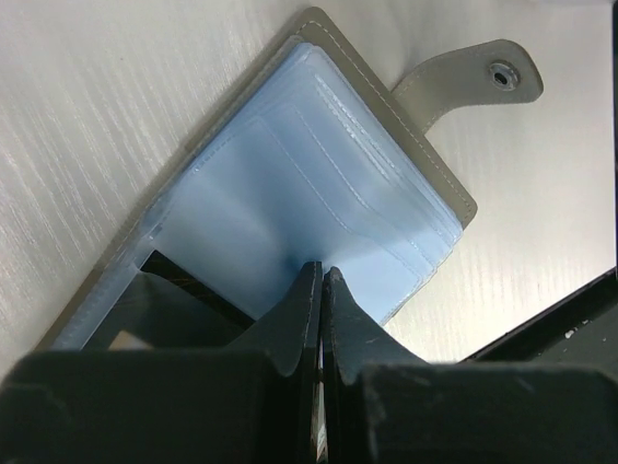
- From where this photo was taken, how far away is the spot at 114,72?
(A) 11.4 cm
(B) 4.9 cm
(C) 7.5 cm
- A
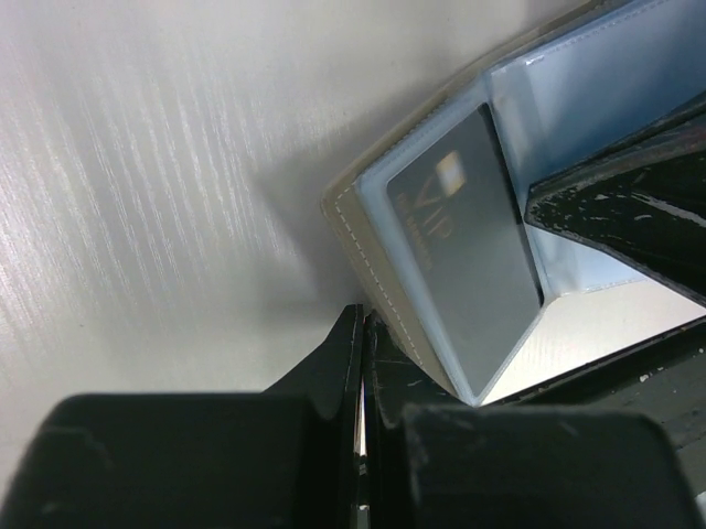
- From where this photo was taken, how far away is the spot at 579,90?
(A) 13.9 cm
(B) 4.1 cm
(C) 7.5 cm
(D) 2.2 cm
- A
